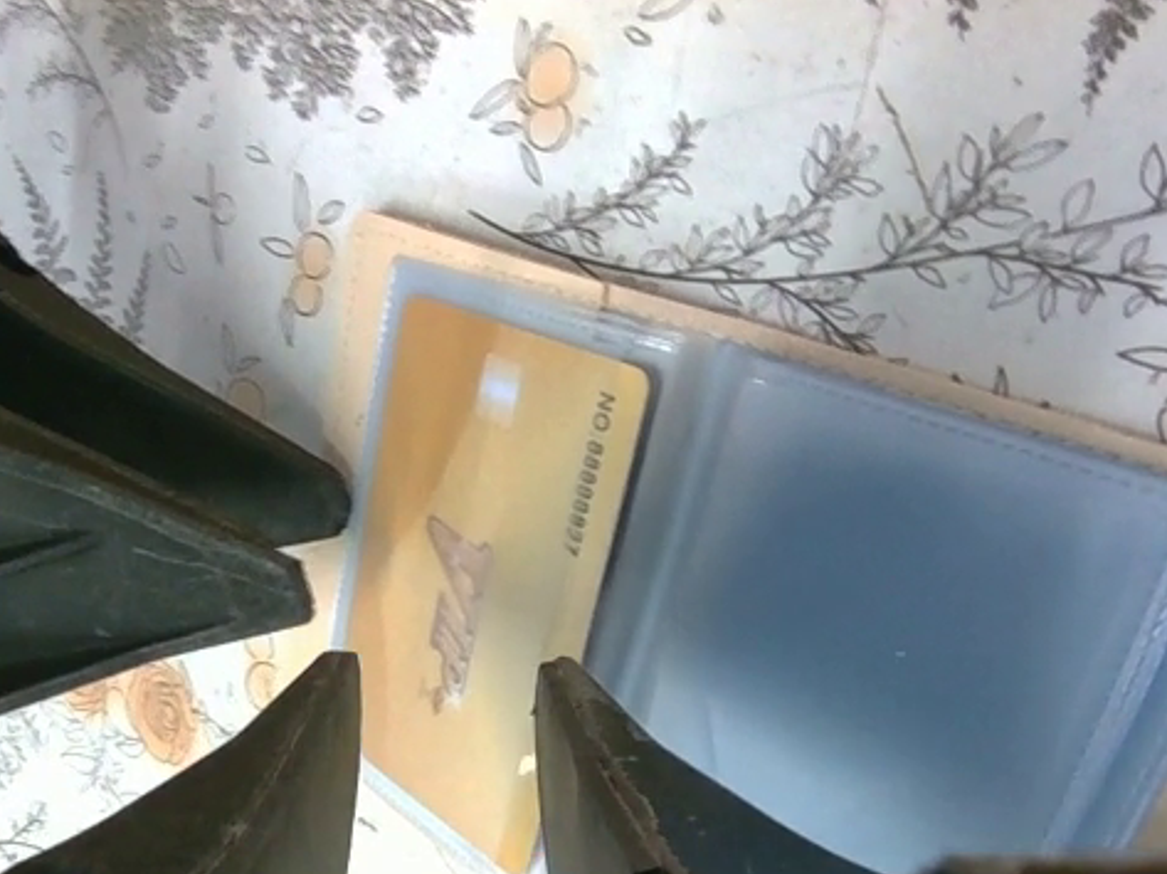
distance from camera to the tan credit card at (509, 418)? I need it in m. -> 0.172
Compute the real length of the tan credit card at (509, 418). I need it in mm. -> 85
